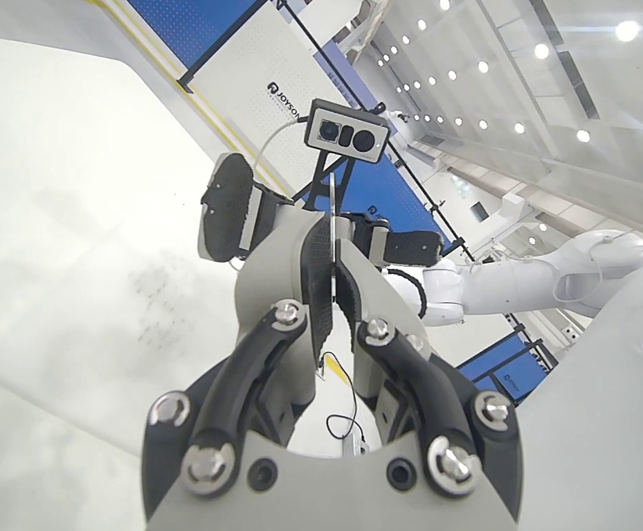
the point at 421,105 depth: 784.3 centimetres.
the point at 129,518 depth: 23.1 centimetres.
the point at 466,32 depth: 631.2 centimetres.
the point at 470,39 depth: 631.1 centimetres.
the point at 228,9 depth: 252.5 centimetres.
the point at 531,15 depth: 503.8 centimetres.
